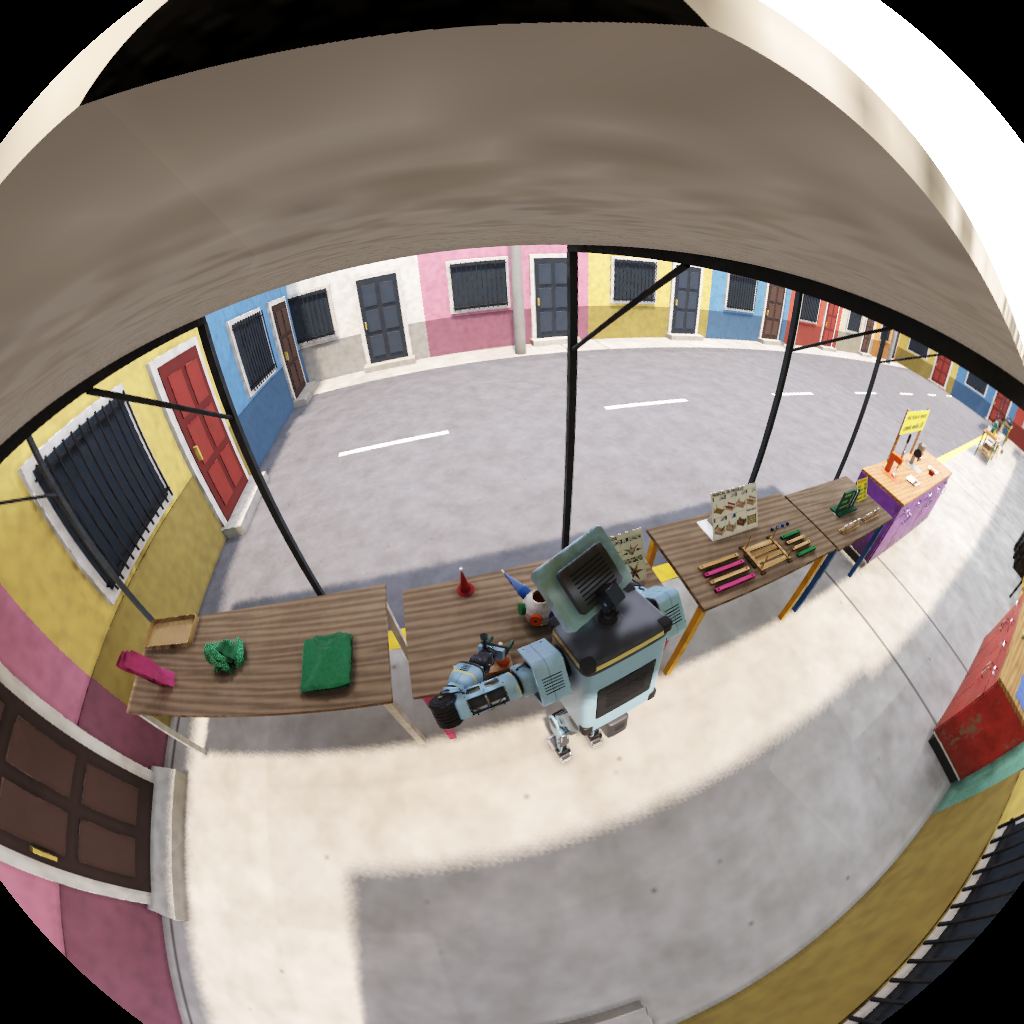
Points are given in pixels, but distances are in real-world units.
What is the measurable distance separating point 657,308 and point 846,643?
9.362 metres

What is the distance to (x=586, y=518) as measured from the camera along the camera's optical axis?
143.27 inches

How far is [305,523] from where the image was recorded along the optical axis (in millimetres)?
3803

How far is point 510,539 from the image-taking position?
347.1 centimetres

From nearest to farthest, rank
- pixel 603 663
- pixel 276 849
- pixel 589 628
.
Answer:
pixel 603 663 → pixel 589 628 → pixel 276 849

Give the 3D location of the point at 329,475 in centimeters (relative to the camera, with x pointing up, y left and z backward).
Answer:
(47.3, 236.7, -453.2)

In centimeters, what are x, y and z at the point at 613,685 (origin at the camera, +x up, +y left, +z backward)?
(-57.1, -33.4, -113.3)

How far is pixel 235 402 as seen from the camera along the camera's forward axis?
13.939ft

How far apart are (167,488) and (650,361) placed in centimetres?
855.5

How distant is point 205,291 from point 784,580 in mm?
3841

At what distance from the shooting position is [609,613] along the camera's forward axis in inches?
44.73

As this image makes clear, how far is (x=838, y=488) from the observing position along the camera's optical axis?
2.540 meters

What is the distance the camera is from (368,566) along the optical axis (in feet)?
10.759

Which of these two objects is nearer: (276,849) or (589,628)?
(589,628)

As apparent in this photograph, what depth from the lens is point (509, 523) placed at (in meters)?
3.642

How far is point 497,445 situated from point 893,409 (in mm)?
10760

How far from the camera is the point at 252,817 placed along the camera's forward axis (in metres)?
1.496

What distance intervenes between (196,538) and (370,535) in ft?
6.578

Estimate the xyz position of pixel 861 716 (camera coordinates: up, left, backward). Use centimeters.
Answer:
(-154.8, -264.6, -169.9)

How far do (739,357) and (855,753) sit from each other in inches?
373.77

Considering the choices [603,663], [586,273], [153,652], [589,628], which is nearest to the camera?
[603,663]

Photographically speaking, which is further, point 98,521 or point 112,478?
point 112,478

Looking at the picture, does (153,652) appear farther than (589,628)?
Yes
